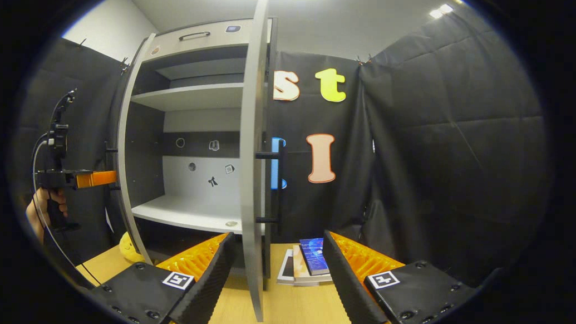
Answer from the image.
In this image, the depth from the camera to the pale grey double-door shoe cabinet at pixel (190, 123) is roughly 70 cm.
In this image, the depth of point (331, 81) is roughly 105 cm.
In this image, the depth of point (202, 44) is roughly 40 cm.
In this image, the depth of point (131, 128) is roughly 45 cm.
